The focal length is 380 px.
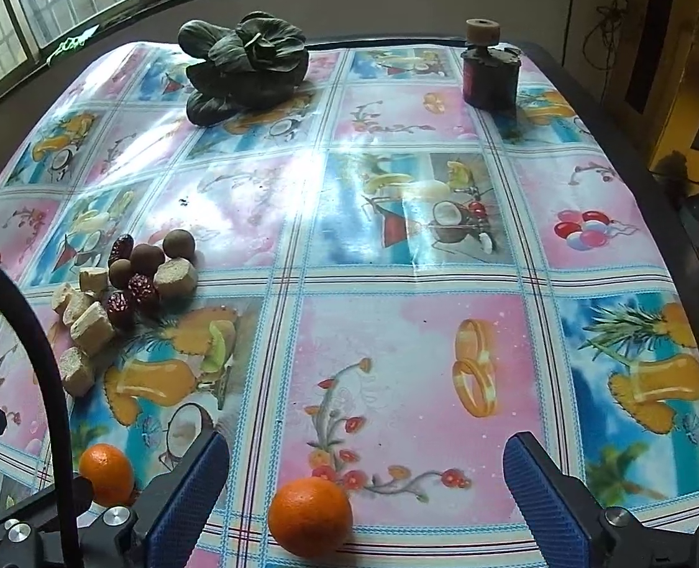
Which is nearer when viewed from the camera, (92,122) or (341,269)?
(341,269)

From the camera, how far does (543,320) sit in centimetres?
19.3

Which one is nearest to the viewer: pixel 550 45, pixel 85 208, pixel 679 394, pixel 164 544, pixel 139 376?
pixel 164 544

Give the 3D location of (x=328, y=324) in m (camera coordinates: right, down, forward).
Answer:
(-0.011, 0.022, 0.210)

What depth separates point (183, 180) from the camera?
1.053ft

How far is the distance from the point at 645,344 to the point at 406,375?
144 mm

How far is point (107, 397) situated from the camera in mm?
197

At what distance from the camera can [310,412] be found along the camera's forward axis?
0.18 m

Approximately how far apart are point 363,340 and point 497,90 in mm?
293

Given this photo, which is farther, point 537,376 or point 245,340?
point 245,340

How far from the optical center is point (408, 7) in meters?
1.05

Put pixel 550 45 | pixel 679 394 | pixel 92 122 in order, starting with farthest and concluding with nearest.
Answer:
pixel 550 45, pixel 92 122, pixel 679 394

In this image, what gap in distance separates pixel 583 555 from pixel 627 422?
0.14 m

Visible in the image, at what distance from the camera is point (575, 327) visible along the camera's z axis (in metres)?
0.19

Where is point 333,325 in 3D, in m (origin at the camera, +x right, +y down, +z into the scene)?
(-0.009, 0.023, 0.209)

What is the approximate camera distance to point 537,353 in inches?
7.17

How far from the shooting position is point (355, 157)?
1.000 ft

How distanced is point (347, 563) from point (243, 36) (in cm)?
50.4

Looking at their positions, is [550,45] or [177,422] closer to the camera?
[177,422]

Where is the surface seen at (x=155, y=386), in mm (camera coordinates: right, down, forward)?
(-114, 57, 198)

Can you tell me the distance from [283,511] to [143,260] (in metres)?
0.19

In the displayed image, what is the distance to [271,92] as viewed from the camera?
0.38 metres

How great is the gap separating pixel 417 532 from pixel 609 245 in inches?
8.44
